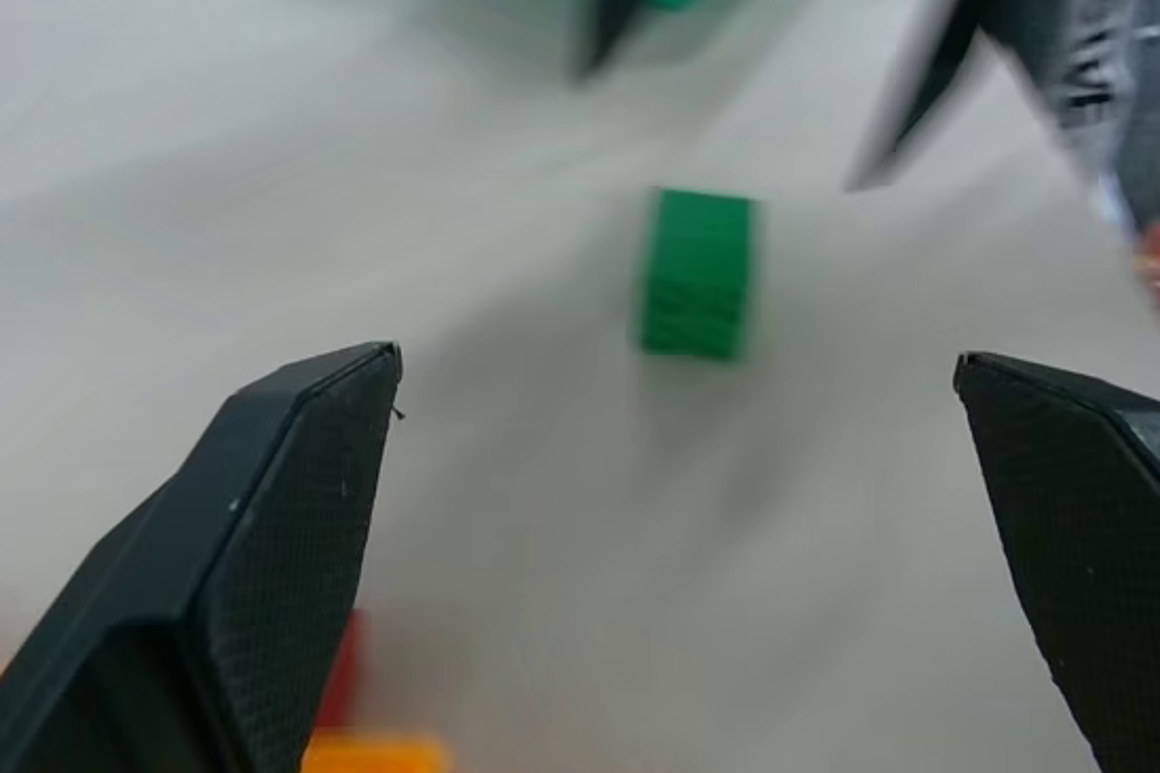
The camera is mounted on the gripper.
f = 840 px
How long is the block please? Estimated 5.5 centimetres.
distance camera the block Roughly 25.6 centimetres from the viewpoint.
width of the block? I'd put it at 3.4 centimetres.
